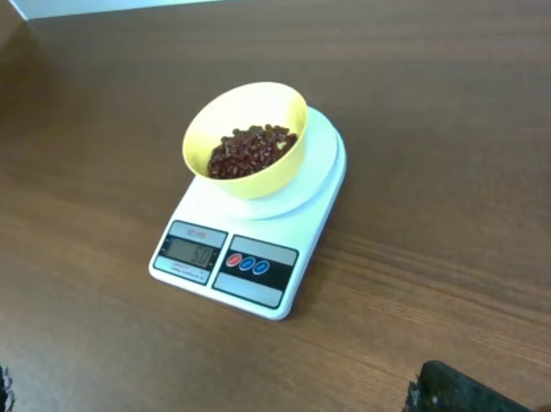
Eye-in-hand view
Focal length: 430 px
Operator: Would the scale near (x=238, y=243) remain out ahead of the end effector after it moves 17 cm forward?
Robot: Yes.
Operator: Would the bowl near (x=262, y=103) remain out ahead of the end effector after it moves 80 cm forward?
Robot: No.
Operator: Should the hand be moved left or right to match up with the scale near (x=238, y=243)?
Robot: Right.
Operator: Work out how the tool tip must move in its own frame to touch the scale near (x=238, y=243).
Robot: 2.2 cm to the right / 11.4 cm down / 28.6 cm forward.
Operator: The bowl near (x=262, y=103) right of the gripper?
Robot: Yes.
